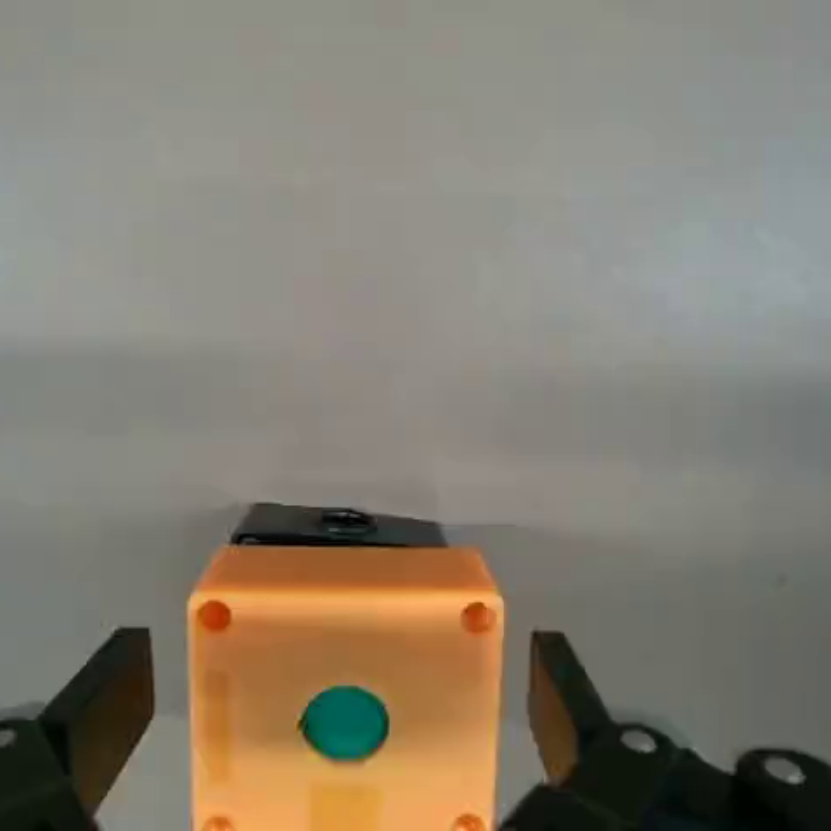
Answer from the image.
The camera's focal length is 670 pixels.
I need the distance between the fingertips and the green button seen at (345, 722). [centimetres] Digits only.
2.1

